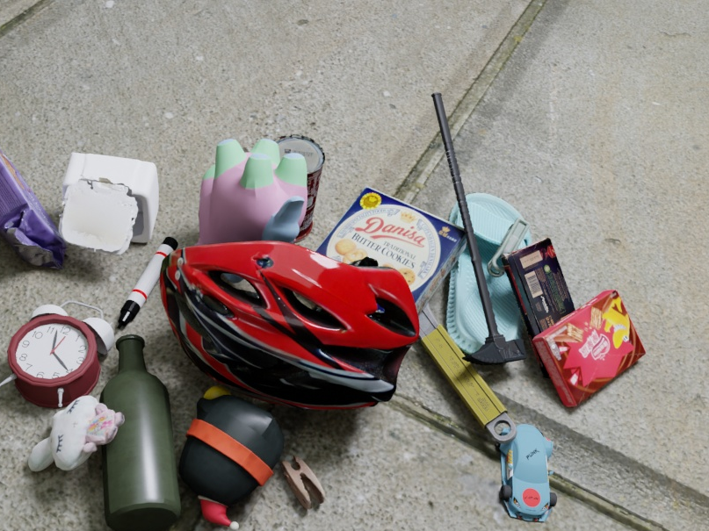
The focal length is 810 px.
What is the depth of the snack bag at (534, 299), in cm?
94.4
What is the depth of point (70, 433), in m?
0.76
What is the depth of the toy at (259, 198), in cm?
89.6
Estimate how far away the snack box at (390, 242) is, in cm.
96.2
